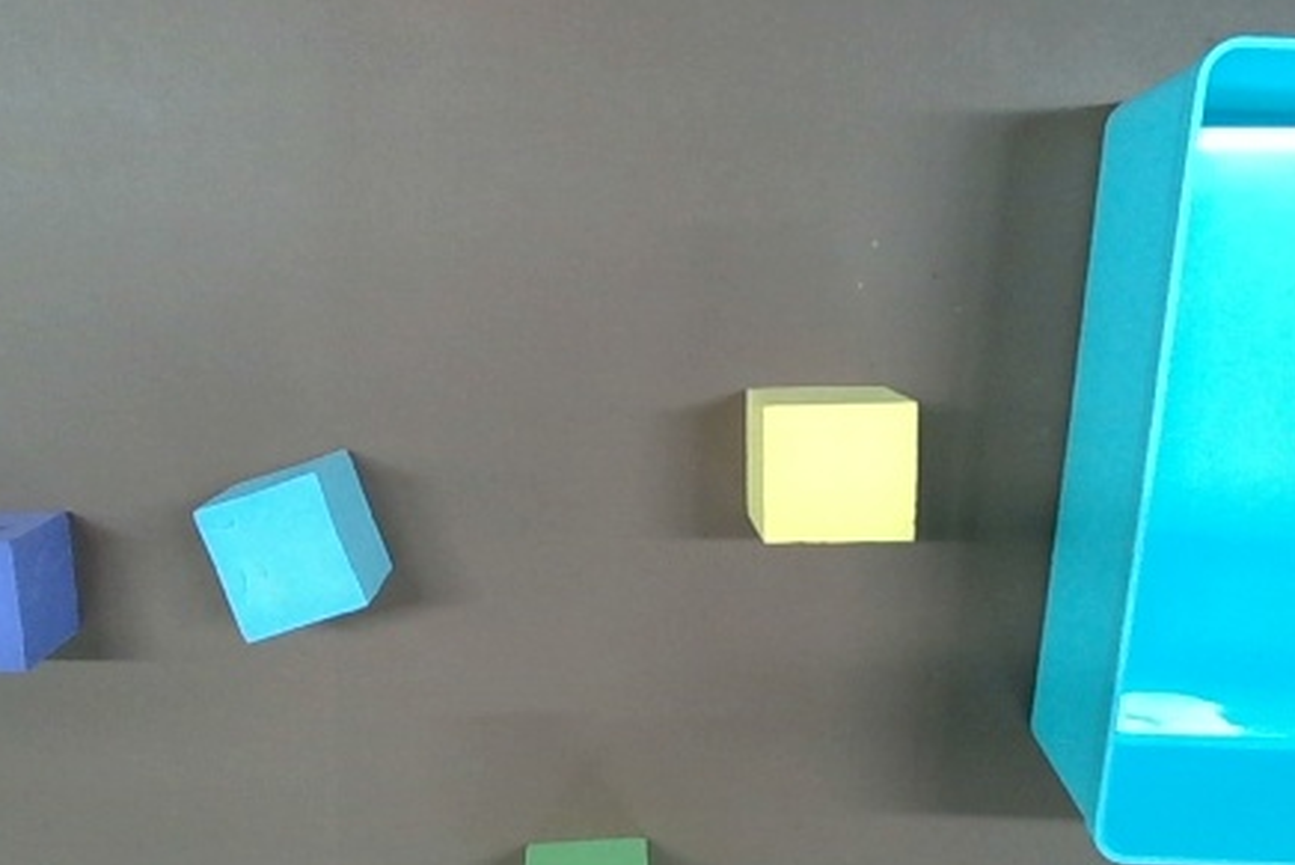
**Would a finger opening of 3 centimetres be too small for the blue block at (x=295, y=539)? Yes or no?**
Yes

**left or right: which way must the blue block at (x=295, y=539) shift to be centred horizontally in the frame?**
right

